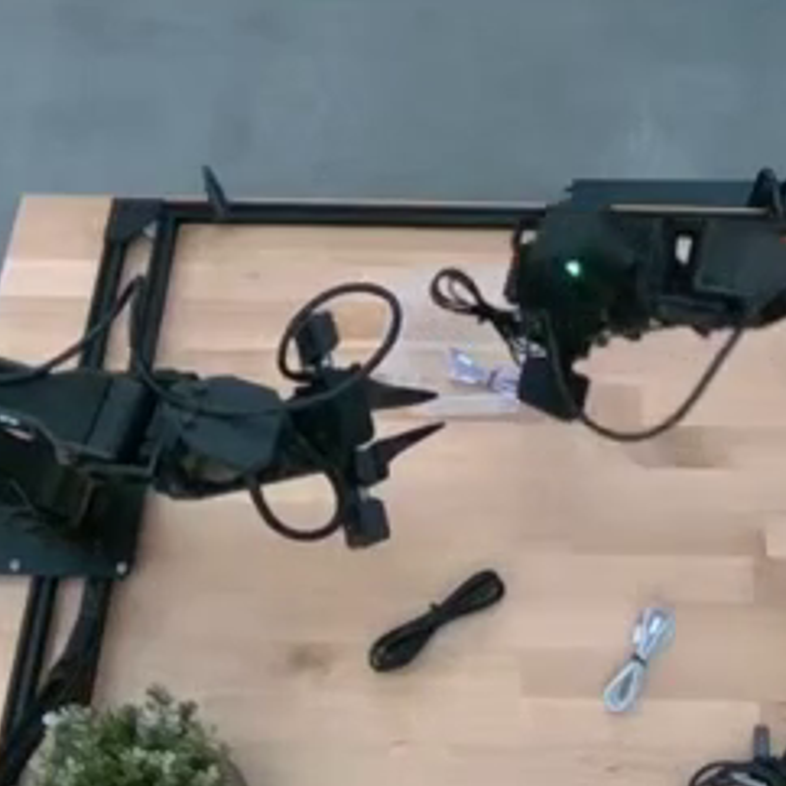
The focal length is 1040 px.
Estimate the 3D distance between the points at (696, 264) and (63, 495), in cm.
58.2
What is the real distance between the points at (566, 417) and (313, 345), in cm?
22.3
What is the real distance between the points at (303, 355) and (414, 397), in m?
0.093
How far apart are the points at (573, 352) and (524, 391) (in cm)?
5.8
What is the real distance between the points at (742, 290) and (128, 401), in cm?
43.6
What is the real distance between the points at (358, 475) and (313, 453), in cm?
5.0
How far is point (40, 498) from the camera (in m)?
0.884
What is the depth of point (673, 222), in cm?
78.3
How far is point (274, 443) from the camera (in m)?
0.753
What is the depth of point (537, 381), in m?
0.855
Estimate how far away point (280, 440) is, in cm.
75.6
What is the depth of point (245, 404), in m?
0.679
